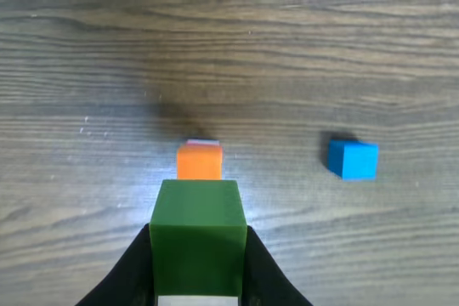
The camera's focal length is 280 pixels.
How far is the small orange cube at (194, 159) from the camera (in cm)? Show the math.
True size ~ 2.9 cm
Edges: (177, 159), (222, 159)
Apparent size = 222 - 177 = 45 px
Depth = focal length * true size / apparent size = 280 * 2.9 / 45 = 18.0 cm
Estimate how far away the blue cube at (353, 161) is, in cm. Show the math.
True size ~ 3.0 cm
Edges: (353, 141), (353, 179)
Apparent size = 179 - 141 = 38 px
Depth = focal length * true size / apparent size = 280 * 3.0 / 38 = 22.1 cm
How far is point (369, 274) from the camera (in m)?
0.26
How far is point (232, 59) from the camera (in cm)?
22.5
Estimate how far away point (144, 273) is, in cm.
8.0
